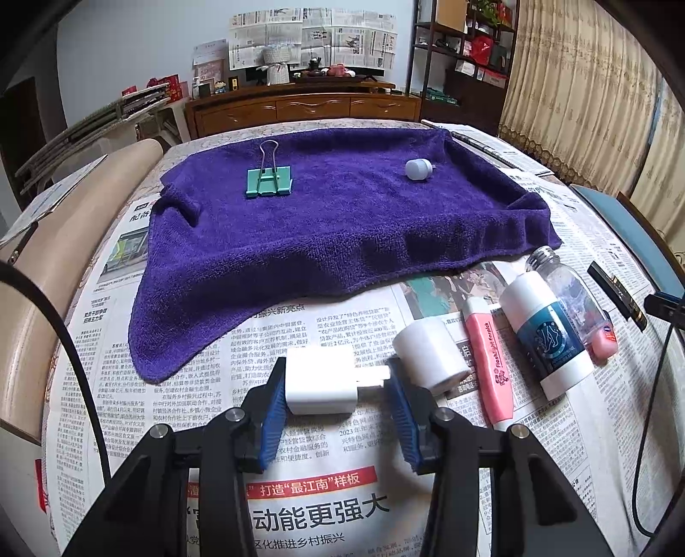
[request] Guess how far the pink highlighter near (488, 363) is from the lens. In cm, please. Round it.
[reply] The depth is 12cm.
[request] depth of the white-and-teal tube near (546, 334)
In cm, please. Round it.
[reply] Depth: 11cm.
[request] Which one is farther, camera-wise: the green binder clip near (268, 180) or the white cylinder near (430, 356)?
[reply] The green binder clip is further.
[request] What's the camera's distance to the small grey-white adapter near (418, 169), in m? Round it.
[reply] The camera is 0.24m from the small grey-white adapter near (418, 169).
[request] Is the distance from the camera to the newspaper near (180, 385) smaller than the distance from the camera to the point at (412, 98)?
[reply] Yes.
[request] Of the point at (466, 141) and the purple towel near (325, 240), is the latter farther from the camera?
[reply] No.
